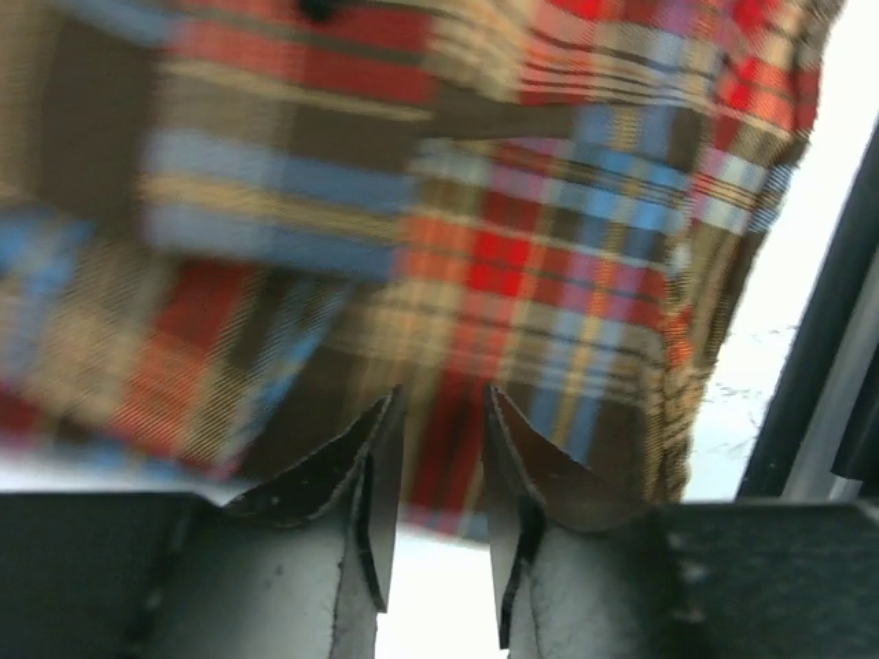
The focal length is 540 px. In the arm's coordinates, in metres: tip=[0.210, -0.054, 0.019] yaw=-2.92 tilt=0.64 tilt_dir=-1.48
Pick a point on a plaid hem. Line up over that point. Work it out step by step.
Plaid hem: at (551, 275)
Going straight down, the gripper lands at: (438, 388)
Gap right in the picture ≈ 0.033 m
Gap up in the picture ≈ 0.032 m
Picture right, in the arm's axes = (cos(yaw), sin(yaw)) = (cos(-2.92), sin(-2.92)) = (-0.976, -0.220)
Picture up, in the arm's axes = (-sin(yaw), cos(yaw)) = (0.220, -0.976)
Move = gap right · picture right + gap up · picture up = 0.033 · (-0.976, -0.220) + 0.032 · (0.220, -0.976) = (-0.025, -0.038) m
New position = tip + move = (0.210, -0.054) + (-0.025, -0.038) = (0.185, -0.092) m
Distance to move = √((-0.025)² + (-0.038)²) = 0.045 m
Lined up before the move (within 0.02 m)? 0.045 ≥ 0.02, so no
